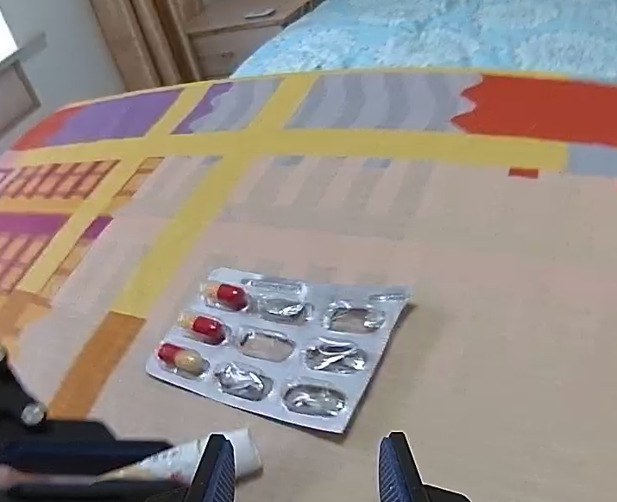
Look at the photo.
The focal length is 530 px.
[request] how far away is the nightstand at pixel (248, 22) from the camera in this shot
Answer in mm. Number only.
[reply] 1672
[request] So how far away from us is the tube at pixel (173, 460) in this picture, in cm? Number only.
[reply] 15.1
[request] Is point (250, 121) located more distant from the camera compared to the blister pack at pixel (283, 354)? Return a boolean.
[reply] true
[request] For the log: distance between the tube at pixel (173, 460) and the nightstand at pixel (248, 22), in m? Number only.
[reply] 1.746
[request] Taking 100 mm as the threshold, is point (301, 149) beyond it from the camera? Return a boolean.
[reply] true
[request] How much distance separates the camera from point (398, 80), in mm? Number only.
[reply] 312
